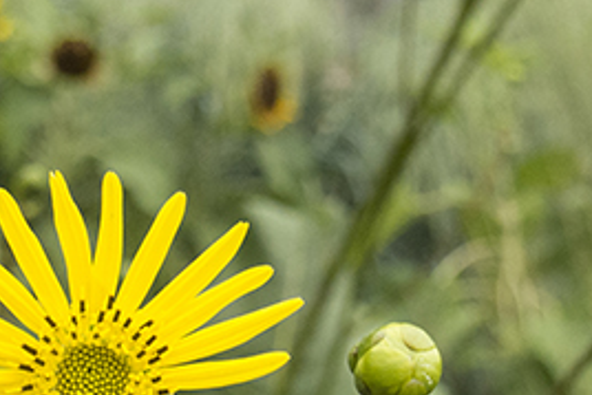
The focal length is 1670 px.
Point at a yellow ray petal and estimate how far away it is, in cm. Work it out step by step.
Position in the image: (230, 334)
Edge pixels: (162, 363), (301, 303)
Size in the image = sqrt((301 - 162)^2 + (363 - 303)^2) = 151 px
Physical size: about 2.8 cm
Depth = focal length * physical size / size in the image = 1670 * 2.8 / 151 = 31.0 cm
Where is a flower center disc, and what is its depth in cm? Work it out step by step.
Position in the image: (91, 376)
Edge pixels: (56, 378), (129, 374)
Size in the image = sqrt((129 - 56)^2 + (378 - 374)^2) = 73 px
Physical size: about 1.4 cm
Depth = focal length * physical size / size in the image = 1670 * 1.4 / 73 = 32.0 cm
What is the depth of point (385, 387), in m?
0.276
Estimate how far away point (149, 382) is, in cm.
31.4
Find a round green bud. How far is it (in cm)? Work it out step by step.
Position in the image: (396, 365)
Edge pixels: (350, 367), (442, 363)
Size in the image = sqrt((442 - 350)^2 + (367 - 363)^2) = 92 px
Physical size: about 1.5 cm
Depth = focal length * physical size / size in the image = 1670 * 1.5 / 92 = 27.2 cm
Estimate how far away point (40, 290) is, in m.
0.305
